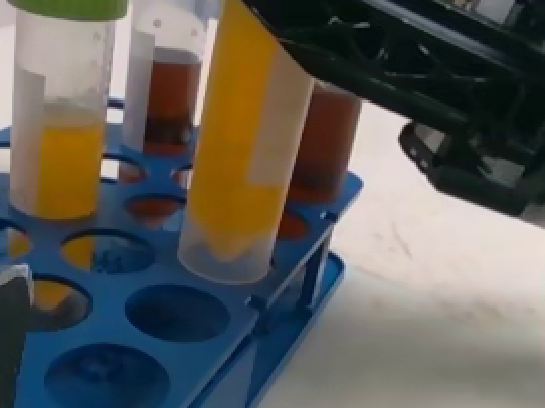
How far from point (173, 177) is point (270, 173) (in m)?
0.09

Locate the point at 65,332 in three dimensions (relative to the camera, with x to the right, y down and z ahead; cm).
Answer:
(-5.0, 3.1, 18.8)

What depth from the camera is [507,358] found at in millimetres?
303

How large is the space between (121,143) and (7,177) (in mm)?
55

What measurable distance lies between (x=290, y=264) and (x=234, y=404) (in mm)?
48

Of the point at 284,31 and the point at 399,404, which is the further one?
the point at 399,404

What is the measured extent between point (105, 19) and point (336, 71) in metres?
0.07

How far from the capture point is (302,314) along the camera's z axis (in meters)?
0.29

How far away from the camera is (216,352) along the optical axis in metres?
0.20

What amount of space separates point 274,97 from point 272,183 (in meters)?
0.03

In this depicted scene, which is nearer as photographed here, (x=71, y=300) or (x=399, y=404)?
(x=71, y=300)

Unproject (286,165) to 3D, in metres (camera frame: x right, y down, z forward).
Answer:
(0.004, -0.010, 0.217)

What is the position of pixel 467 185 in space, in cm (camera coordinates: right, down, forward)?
(5.2, -0.5, 21.6)

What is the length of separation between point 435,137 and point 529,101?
3.1 cm

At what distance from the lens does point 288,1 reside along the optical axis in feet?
0.60

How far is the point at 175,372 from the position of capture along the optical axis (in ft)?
0.60

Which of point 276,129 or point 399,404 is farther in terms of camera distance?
point 399,404

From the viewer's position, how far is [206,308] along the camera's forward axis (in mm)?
219

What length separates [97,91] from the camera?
0.23m

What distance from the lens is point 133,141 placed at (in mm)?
302

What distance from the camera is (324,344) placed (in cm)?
28.7
